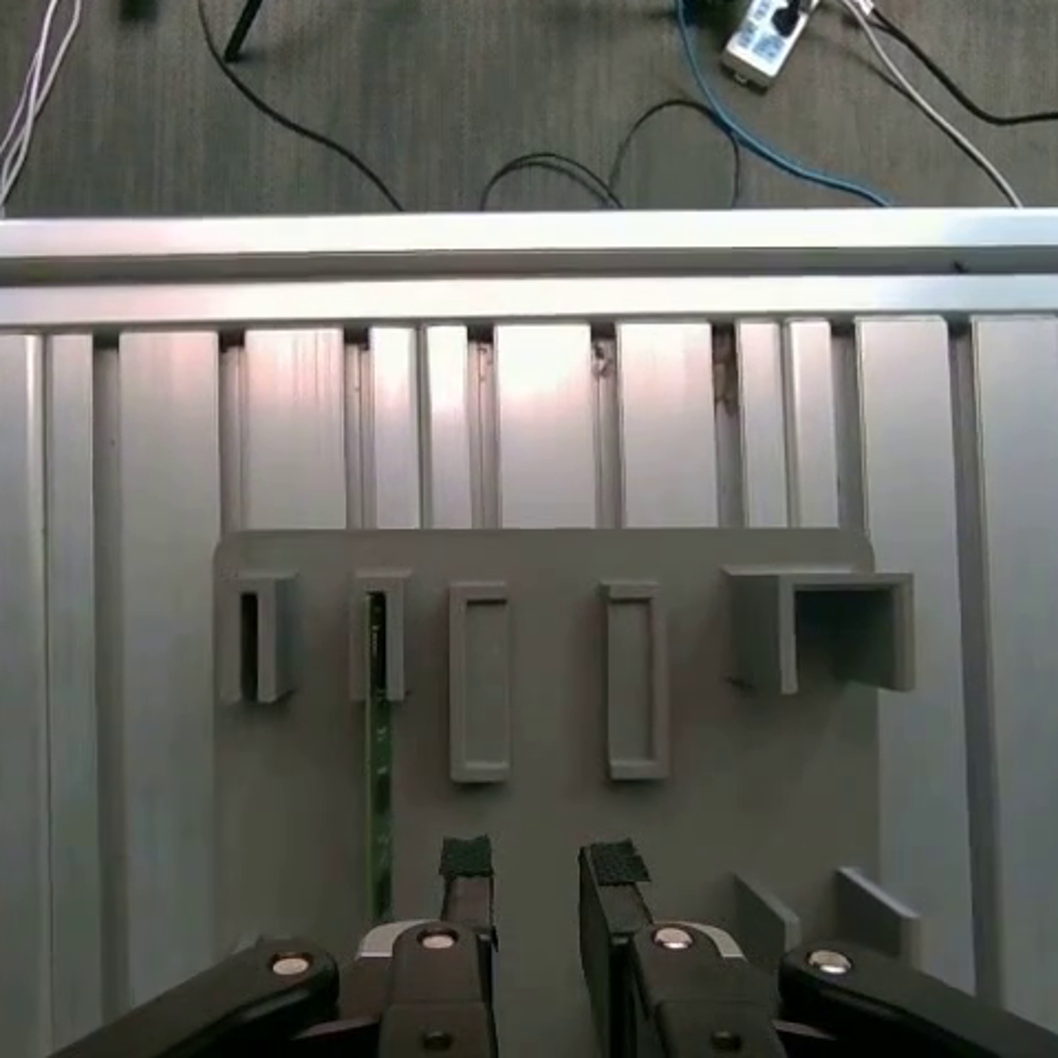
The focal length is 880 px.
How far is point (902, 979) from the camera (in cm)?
10.2
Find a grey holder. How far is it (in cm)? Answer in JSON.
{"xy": [845, 622], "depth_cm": 26.4}
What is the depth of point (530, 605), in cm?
26.9
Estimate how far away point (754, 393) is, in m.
0.285
